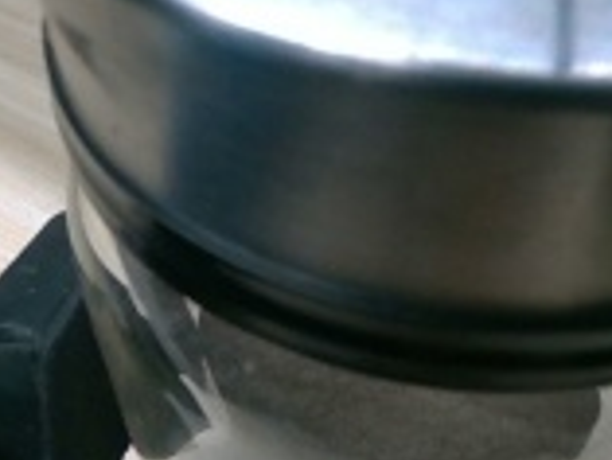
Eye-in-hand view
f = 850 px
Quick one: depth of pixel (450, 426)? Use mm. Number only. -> 58
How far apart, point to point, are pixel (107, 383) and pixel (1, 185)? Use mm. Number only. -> 170
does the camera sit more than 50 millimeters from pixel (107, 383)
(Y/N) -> Y
